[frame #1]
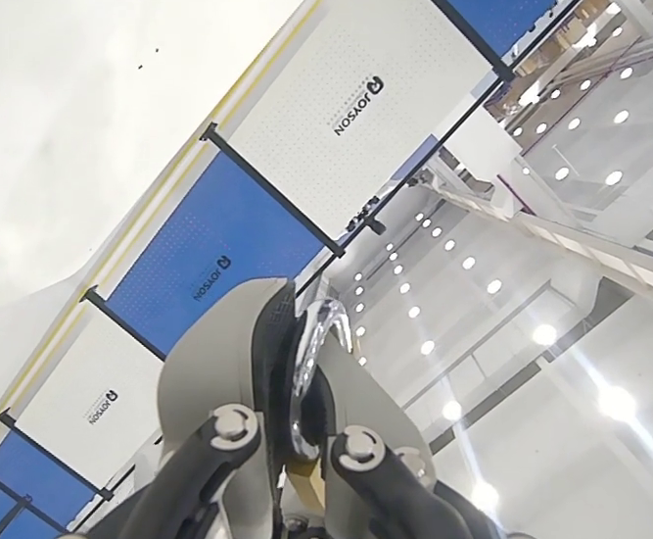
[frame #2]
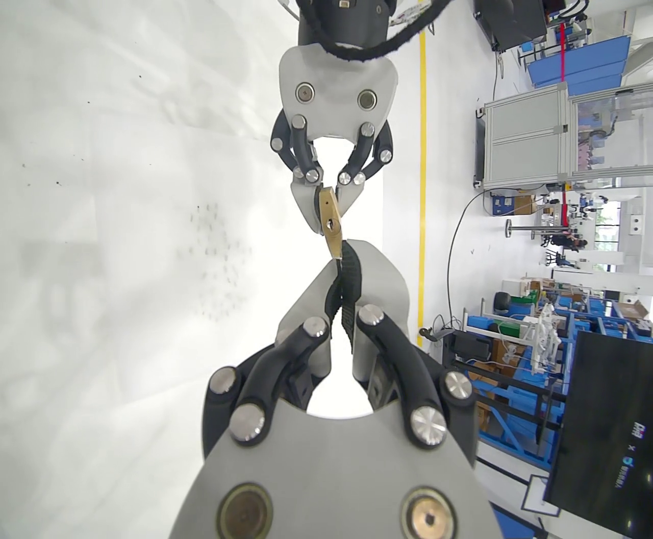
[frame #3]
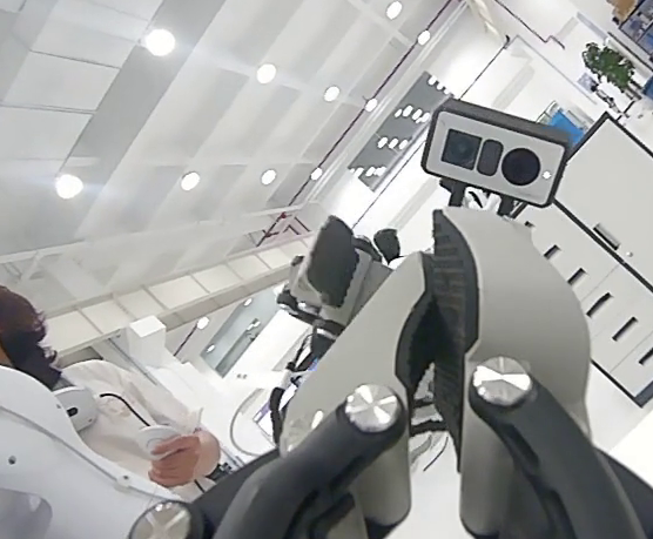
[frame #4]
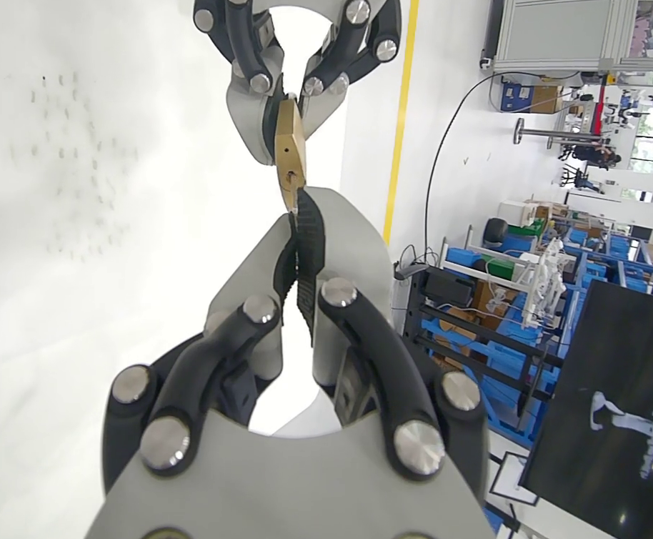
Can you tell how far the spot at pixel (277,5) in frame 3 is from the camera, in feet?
16.9 ft.

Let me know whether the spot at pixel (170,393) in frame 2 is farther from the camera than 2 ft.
No.

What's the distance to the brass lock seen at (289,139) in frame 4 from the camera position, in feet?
0.5 ft.

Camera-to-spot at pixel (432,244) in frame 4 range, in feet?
9.6 ft.

